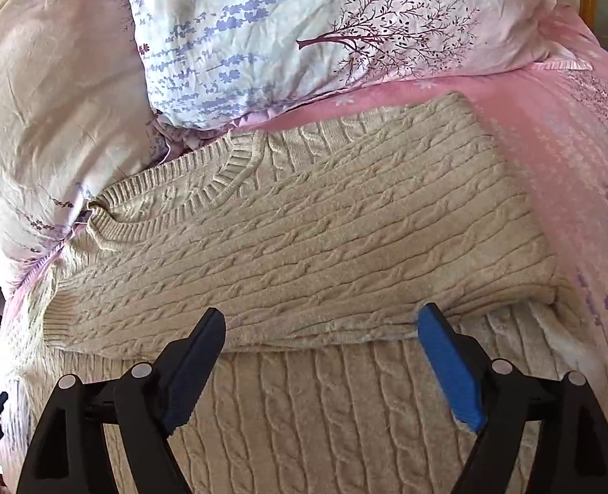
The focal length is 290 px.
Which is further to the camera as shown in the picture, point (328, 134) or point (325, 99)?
point (325, 99)

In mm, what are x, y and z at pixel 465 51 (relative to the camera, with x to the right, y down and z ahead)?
(126, -154, 164)

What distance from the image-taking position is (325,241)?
0.523 ft

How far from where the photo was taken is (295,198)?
0.183 meters

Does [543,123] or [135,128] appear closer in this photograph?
[543,123]

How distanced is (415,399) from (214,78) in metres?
0.247

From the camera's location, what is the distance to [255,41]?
0.558 feet

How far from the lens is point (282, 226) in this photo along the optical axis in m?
0.176

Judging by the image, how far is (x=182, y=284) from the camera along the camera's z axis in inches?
7.23

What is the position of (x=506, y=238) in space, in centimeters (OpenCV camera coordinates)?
(9.0, -0.3, 10.7)

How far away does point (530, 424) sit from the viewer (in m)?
0.078

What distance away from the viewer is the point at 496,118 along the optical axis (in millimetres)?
168

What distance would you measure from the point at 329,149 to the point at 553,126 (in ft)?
0.592

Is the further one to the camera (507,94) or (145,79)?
(145,79)

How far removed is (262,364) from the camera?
13.8 centimetres

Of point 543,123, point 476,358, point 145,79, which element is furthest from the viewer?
point 145,79

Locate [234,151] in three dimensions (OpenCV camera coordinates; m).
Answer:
(-0.059, -0.079, 0.231)

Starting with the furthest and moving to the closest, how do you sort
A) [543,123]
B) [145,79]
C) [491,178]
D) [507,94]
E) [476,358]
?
[145,79]
[507,94]
[543,123]
[491,178]
[476,358]

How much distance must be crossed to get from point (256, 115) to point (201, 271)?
0.471 ft

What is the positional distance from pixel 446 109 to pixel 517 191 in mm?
75

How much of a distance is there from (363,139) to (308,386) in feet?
0.503

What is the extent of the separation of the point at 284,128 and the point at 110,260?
0.655 feet

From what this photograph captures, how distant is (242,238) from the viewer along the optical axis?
7.20 inches
